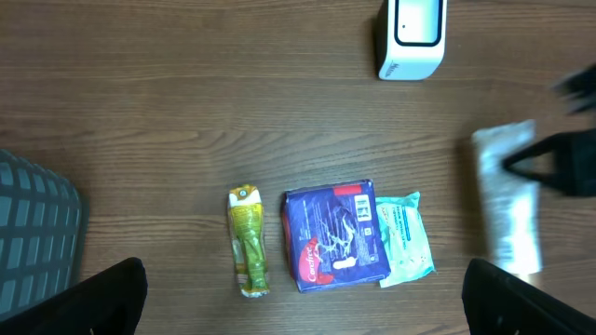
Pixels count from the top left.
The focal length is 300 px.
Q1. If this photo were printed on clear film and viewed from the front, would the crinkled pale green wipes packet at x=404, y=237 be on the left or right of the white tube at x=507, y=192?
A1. Left.

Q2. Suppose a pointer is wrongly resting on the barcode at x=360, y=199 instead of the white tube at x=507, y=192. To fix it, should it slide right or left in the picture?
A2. Right.

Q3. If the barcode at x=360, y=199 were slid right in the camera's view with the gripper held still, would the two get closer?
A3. No.

